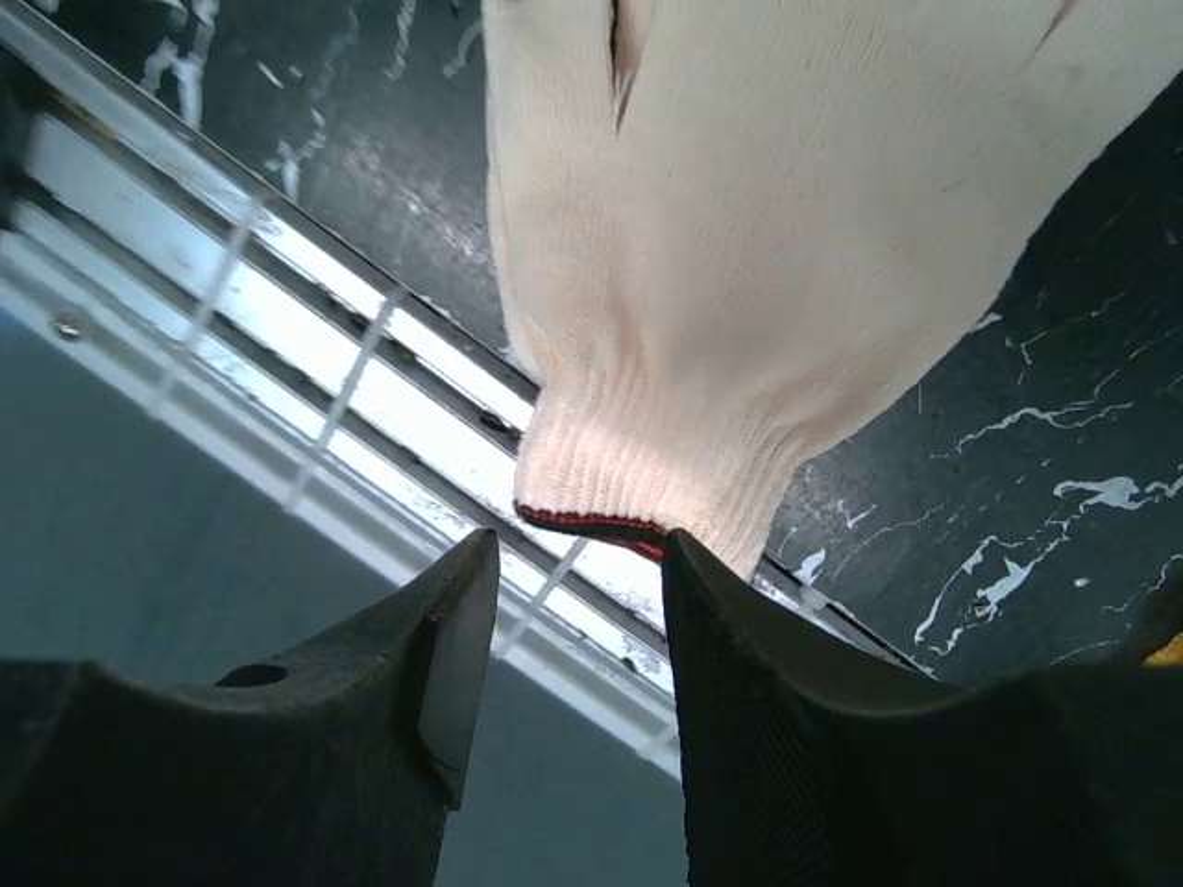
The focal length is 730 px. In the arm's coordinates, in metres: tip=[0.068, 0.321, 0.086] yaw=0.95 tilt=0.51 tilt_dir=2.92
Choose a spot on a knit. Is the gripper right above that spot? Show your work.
Knit: at (758, 207)
Going straight down, the gripper lands at: (625, 448)
Offset right in the image ≈ 0.030 m
Offset up in the image ≈ 0.063 m
Image right, in the arm's axes = (cos(yaw), sin(yaw)) = (cos(0.95), sin(0.95)) = (0.582, 0.813)
Image up, in the arm's axes = (-sin(yaw), cos(yaw)) = (-0.813, 0.582)
Move = offset right × image right + offset up × image up = 0.030 × (0.582, 0.813) + 0.063 × (-0.813, 0.582) = (-0.034, 0.061) m
Target = tip + move = (0.068, 0.321) + (-0.034, 0.061) = (0.034, 0.382) m
Distance to move = √((-0.034)² + 0.061²) = 0.070 m
Lined up (within 0.02 m)? 0.070 ≥ 0.02, so no
